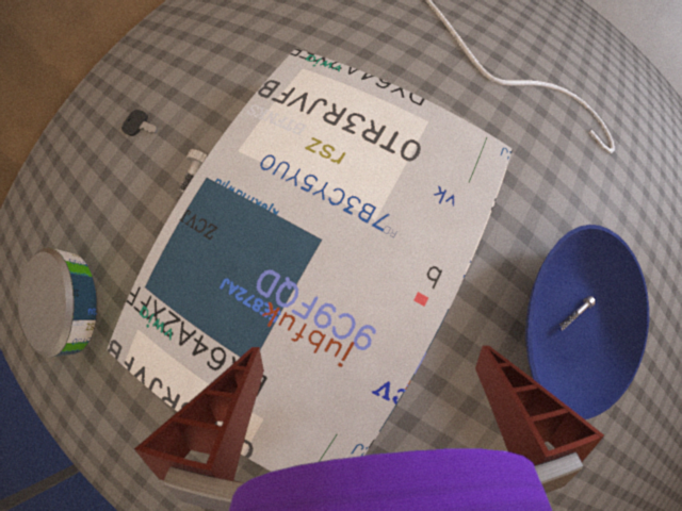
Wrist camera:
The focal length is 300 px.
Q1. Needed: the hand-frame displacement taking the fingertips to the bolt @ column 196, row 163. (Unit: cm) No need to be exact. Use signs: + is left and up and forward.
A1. (11, 6, 11)

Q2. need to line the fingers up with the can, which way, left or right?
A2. left

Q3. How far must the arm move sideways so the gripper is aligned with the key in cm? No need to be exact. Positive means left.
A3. 19

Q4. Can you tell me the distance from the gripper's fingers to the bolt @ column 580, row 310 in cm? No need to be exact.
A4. 17

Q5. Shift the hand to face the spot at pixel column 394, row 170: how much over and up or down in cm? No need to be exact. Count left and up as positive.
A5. (-2, 6)

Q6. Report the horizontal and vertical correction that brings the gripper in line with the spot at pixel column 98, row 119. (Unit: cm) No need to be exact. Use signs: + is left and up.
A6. (25, 12)

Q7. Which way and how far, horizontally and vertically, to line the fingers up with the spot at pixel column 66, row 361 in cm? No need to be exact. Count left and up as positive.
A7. (25, -7)

